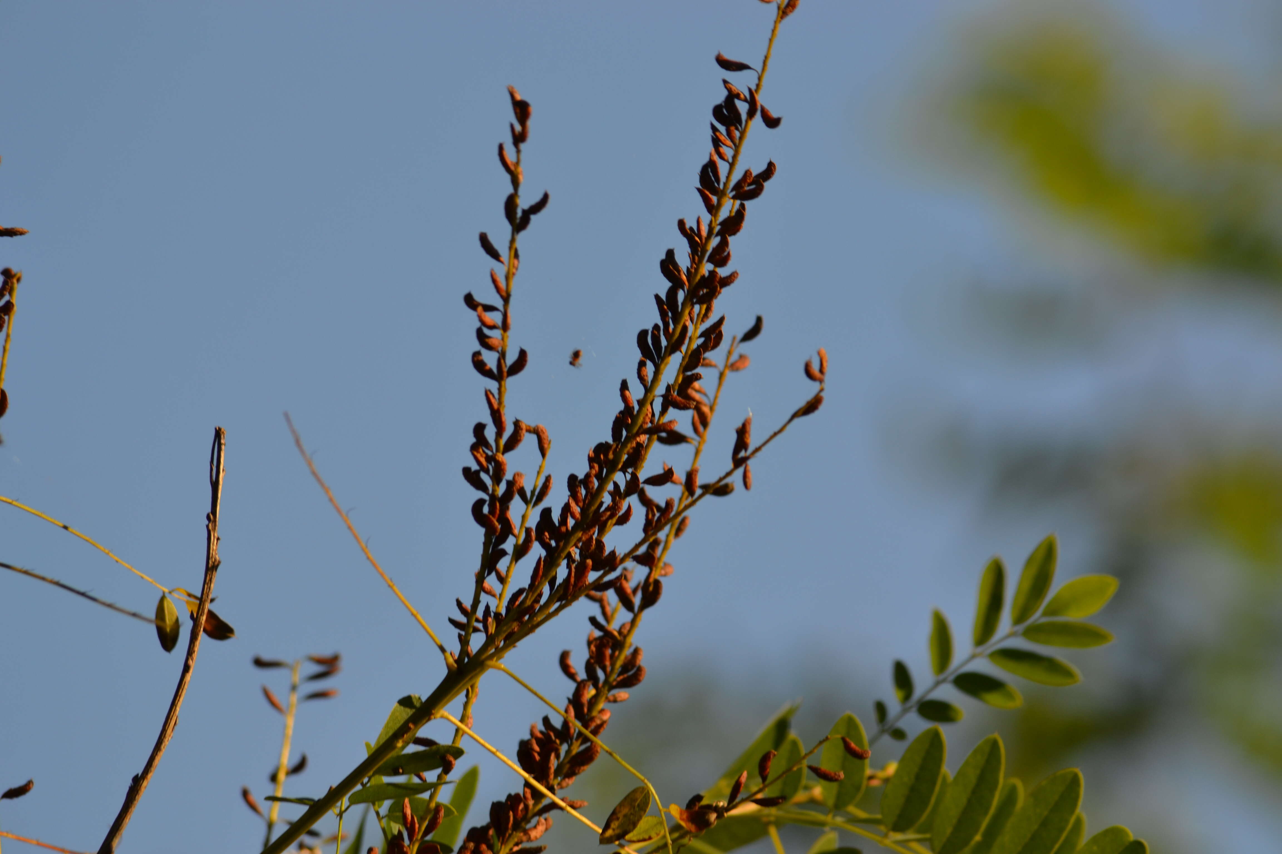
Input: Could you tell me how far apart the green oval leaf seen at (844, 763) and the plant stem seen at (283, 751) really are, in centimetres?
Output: approximately 16.0 centimeters
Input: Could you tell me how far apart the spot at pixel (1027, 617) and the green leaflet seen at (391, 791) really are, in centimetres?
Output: approximately 21.9 centimeters
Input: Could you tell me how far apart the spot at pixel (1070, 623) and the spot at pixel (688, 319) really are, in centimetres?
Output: approximately 18.8 centimeters
